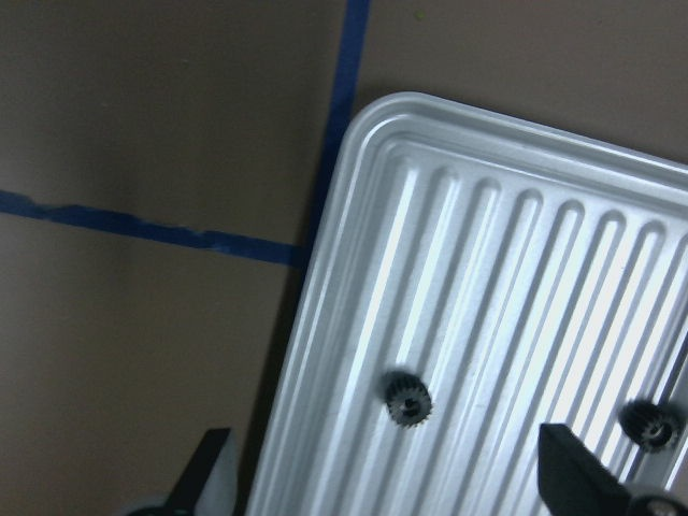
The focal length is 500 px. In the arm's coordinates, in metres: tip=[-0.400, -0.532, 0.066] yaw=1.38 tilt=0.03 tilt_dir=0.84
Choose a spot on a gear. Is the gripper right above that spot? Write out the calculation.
Gear: at (406, 397)
Where the gripper would land: (366, 355)
Gap right in the picture ≈ 0.019 m
Gap up in the picture ≈ -0.017 m
Picture right, in the arm's axes = (cos(yaw), sin(yaw)) = (cos(1.38), sin(1.38)) = (0.190, 0.982)
Picture up, in the arm's axes = (-sin(yaw), cos(yaw)) = (-0.982, 0.190)
Move = gap right × picture right + gap up × picture up = 0.019 × (0.190, 0.982) + (-0.017) × (-0.982, 0.190) = (0.020, 0.015) m
New position = tip + move = (-0.400, -0.532) + (0.020, 0.015) = (-0.380, -0.517) m
Length of the move = √(0.020² + 0.015²) = 0.025 m
Lined up (within 0.02 m)? 0.025 ≥ 0.02, so no
